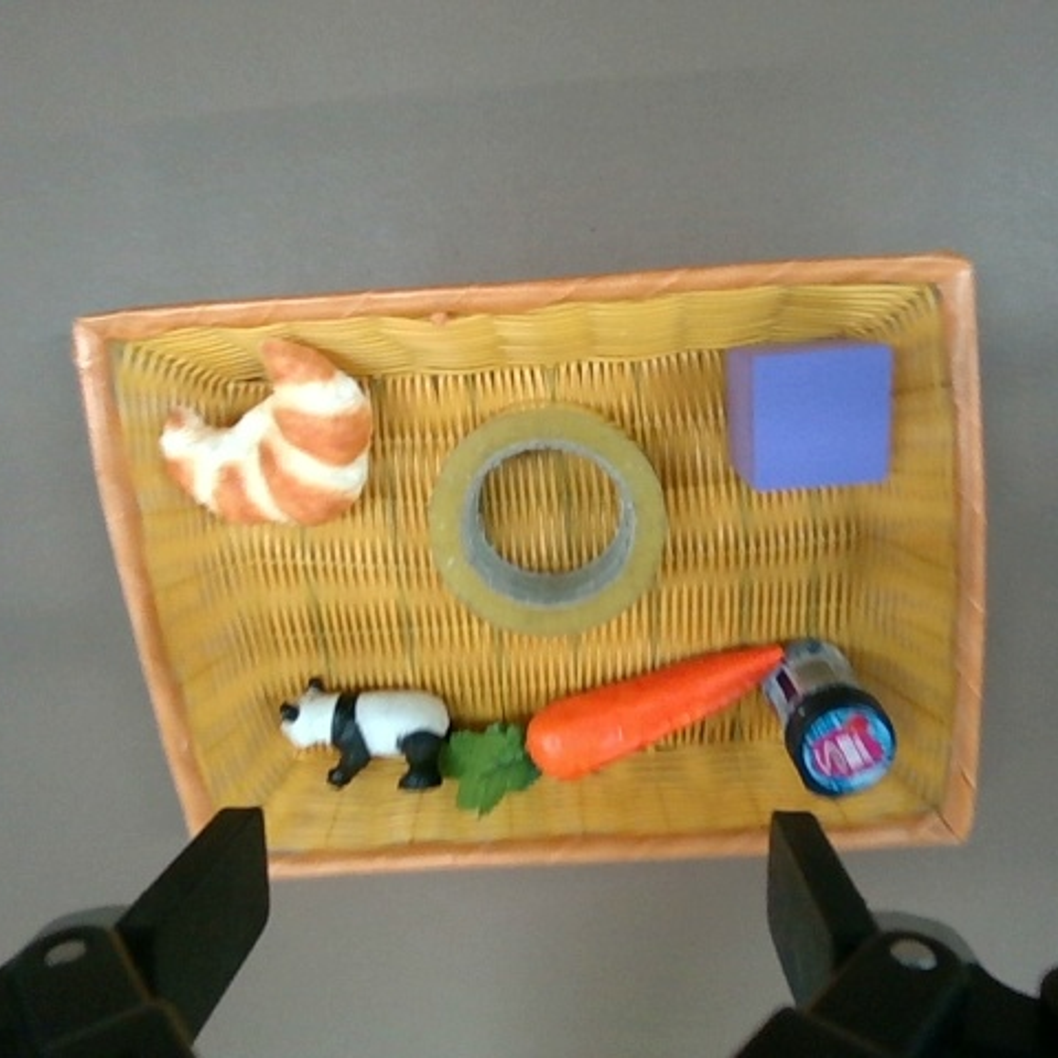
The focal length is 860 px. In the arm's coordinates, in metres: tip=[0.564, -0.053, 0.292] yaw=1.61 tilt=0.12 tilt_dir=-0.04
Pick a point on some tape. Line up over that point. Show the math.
Tape: pixel (523, 600)
Going straight down, the gripper lands at: (556, 541)
Gap right in the picture ≈ -0.015 m
Gap up in the picture ≈ -0.019 m
Picture right, in the arm's axes = (cos(yaw), sin(yaw)) = (cos(1.61), sin(1.61)) = (-0.039, 0.999)
Picture up, in the arm's axes = (-sin(yaw), cos(yaw)) = (-0.999, -0.039)
Move = gap right · picture right + gap up · picture up = -0.015 · (-0.039, 0.999) + (-0.019) · (-0.999, -0.039) = (0.020, -0.014) m
Target = tip + move = (0.564, -0.053) + (0.020, -0.014) = (0.584, -0.067) m
Length of the move = √(0.020² + (-0.014)²) = 0.024 m
Lined up already (within 0.02 m)? 0.024 ≥ 0.02, so no
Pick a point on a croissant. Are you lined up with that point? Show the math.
Croissant: pixel (292, 463)
Going straight down, the gripper lands at: (556, 541)
Gap right in the picture ≈ -0.120 m
Gap up in the picture ≈ 0.050 m
Picture right, in the arm's axes = (cos(yaw), sin(yaw)) = (cos(1.61), sin(1.61)) = (-0.039, 0.999)
Picture up, in the arm's axes = (-sin(yaw), cos(yaw)) = (-0.999, -0.039)
Move = gap right · picture right + gap up · picture up = -0.120 · (-0.039, 0.999) + 0.050 · (-0.999, -0.039) = (-0.045, -0.122) m
Target = tip + move = (0.564, -0.053) + (-0.045, -0.122) = (0.519, -0.175) m
Length of the move = √((-0.045)² + (-0.122)²) = 0.130 m
Lined up (within 0.02 m)? 0.130 ≥ 0.02, so no
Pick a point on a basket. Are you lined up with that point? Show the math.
Basket: pixel (243, 611)
Going straight down, the gripper lands at: (556, 541)
Gap right in the picture ≈ -0.168 m
Gap up in the picture ≈ -0.034 m
Picture right, in the arm's axes = (cos(yaw), sin(yaw)) = (cos(1.61), sin(1.61)) = (-0.039, 0.999)
Picture up, in the arm's axes = (-sin(yaw), cos(yaw)) = (-0.999, -0.039)
Move = gap right · picture right + gap up · picture up = -0.168 · (-0.039, 0.999) + (-0.034) · (-0.999, -0.039) = (0.041, -0.167) m
Target = tip + move = (0.564, -0.053) + (0.041, -0.167) = (0.605, -0.220) m
Length of the move = √(0.041² + (-0.167)²) = 0.172 m
Lined up (within 0.02 m)? 0.172 ≥ 0.02, so no
